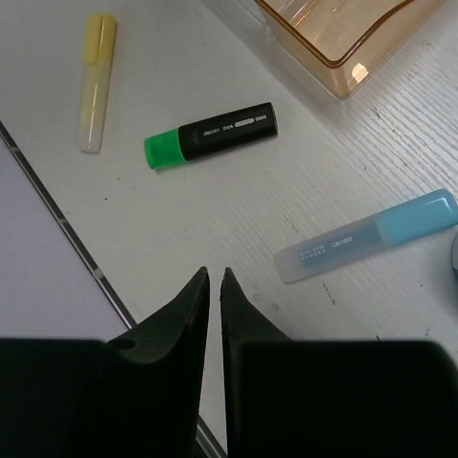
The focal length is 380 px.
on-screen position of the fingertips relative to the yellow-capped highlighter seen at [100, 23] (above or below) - Below.
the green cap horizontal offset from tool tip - 4.6 cm to the left.
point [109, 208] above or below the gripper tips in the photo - Above.
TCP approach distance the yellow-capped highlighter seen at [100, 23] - 25.3 cm.
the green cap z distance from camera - 29.0 cm.
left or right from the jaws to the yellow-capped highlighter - Left.
